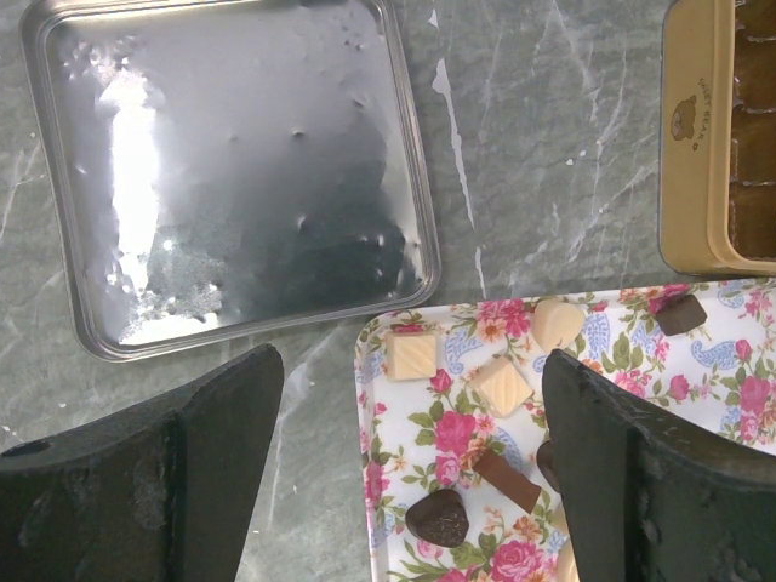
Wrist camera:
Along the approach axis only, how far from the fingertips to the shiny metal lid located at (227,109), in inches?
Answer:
About 6.8 in.
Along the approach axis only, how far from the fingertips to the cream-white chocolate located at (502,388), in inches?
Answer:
About 2.5 in.
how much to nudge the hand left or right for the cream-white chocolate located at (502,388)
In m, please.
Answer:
Best guess: 0.045 m right.
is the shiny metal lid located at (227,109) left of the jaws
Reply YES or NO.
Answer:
YES
